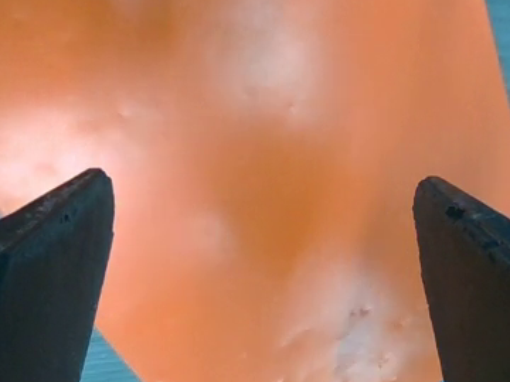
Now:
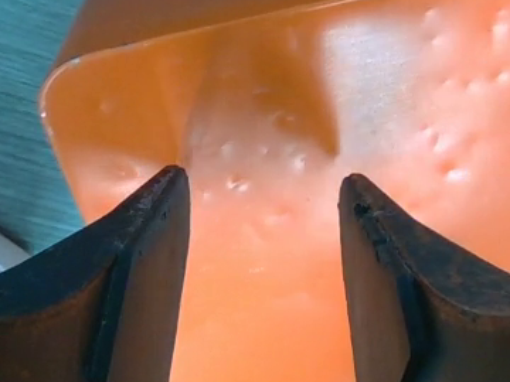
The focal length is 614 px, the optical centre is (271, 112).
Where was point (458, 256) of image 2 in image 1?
on the gripper
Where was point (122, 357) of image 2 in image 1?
on the gripper
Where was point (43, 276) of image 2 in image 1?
on the gripper
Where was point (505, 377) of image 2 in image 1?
on the gripper
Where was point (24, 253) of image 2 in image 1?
out of view
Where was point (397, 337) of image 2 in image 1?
on the gripper
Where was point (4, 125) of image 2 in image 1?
out of view
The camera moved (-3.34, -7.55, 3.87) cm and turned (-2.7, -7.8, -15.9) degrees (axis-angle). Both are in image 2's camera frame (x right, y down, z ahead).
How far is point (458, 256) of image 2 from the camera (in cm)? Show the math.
In image 1: it moves with the camera, so can't triangulate
Depth by eye ≈ 9.2 cm
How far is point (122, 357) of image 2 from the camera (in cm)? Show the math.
In image 1: it moves with the camera, so can't triangulate
Depth by eye ≈ 8.3 cm
